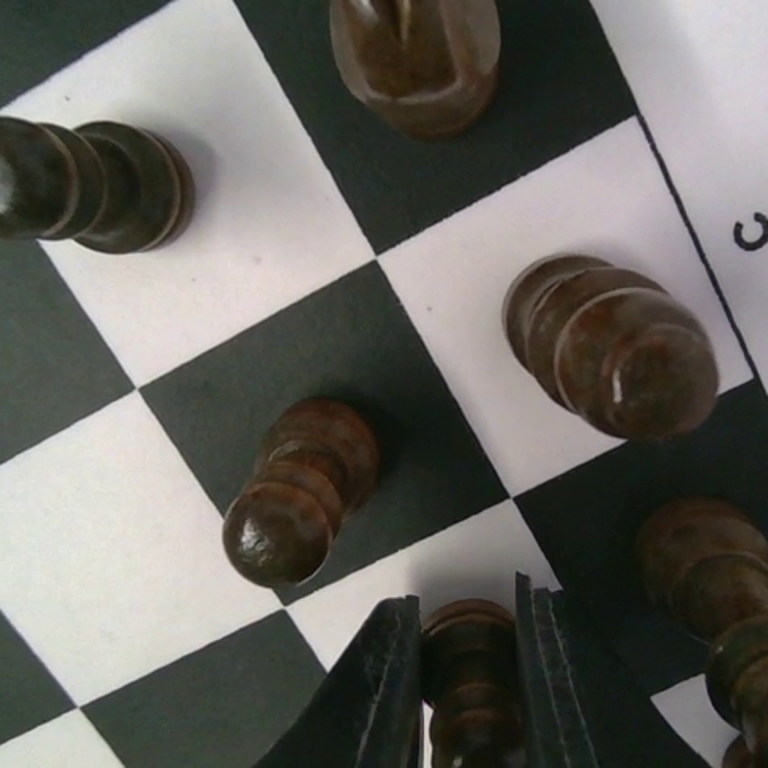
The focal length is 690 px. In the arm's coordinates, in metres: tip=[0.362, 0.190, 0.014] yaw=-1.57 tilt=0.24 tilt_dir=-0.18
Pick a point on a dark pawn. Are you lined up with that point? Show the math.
Dark pawn: pixel (92, 184)
Spot straight below the gripper: (478, 617)
Error right in the image ≈ -0.037 m
Error up in the image ≈ 0.059 m
Image right, in the arm's axes = (cos(yaw), sin(yaw)) = (cos(-1.57), sin(-1.57)) = (0.001, -1.000)
Image up, in the arm's axes = (-sin(yaw), cos(yaw)) = (1.000, 0.001)
Move = error right × image right + error up × image up = -0.037 × (0.001, -1.000) + 0.059 × (1.000, 0.001) = (0.059, 0.037) m
Goal = tip + move = (0.362, 0.190) + (0.059, 0.037) = (0.421, 0.227) m
Length of the move = √(0.059² + 0.037²) = 0.070 m
Lined up (within 0.02 m)? 0.070 ≥ 0.02, so no
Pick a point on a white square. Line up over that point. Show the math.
White square: pixel (82, 528)
Spot straight below the gripper: (478, 617)
Error right in the image ≈ -0.055 m
Error up in the image ≈ 0.014 m
Image right, in the arm's axes = (cos(yaw), sin(yaw)) = (cos(-1.57), sin(-1.57)) = (0.001, -1.000)
Image up, in the arm's axes = (-sin(yaw), cos(yaw)) = (1.000, 0.001)
Move = error right × image right + error up × image up = -0.055 × (0.001, -1.000) + 0.014 × (1.000, 0.001) = (0.014, 0.055) m
Goal = tip + move = (0.362, 0.190) + (0.014, 0.055) = (0.376, 0.245) m
Length of the move = √(0.014² + 0.055²) = 0.057 m
Lined up before the move (within 0.02 m)? 0.057 ≥ 0.02, so no
